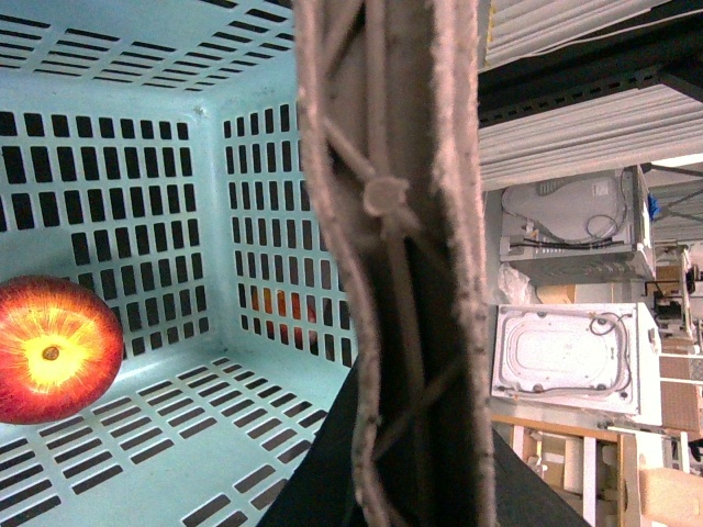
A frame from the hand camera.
> Estimate the camera's range to the point at 138,445.
25.6 centimeters
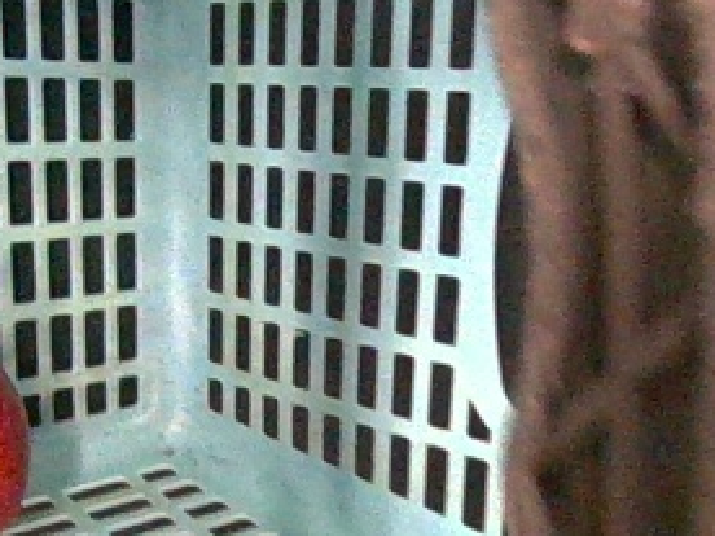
> Estimate the camera's range to the point at 397,273.
31.8 centimeters
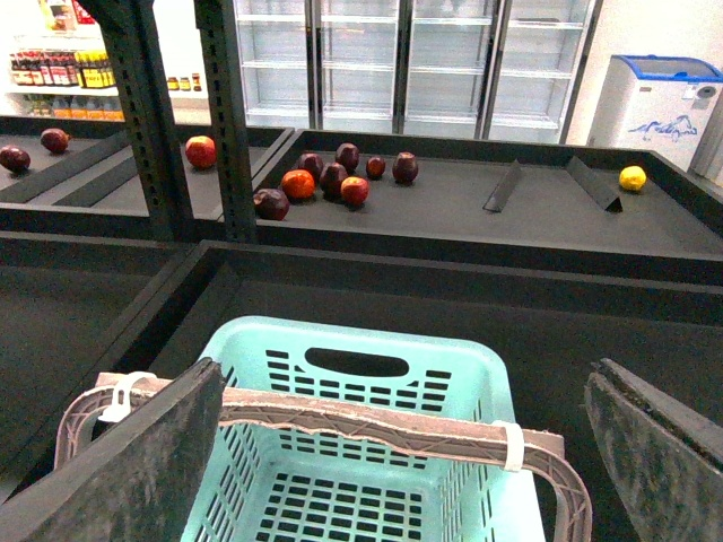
> Estimate the camera's range to the point at 234,113.
72.3 centimeters
